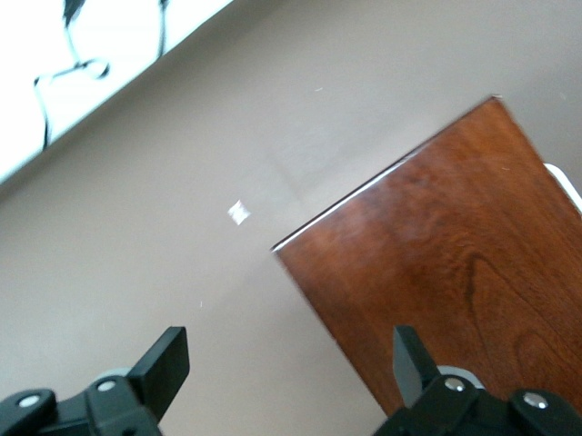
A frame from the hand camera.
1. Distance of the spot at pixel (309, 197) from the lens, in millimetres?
The camera is 555 mm from the spot at pixel (309, 197).
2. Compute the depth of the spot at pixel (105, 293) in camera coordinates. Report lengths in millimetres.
Around 604 mm.
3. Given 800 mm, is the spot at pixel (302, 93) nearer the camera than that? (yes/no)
Yes.
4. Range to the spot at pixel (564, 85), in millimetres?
The spot at pixel (564, 85) sits about 503 mm away.
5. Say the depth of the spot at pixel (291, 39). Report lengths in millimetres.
Maybe 545 mm.
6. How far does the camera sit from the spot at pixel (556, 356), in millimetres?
328 mm.
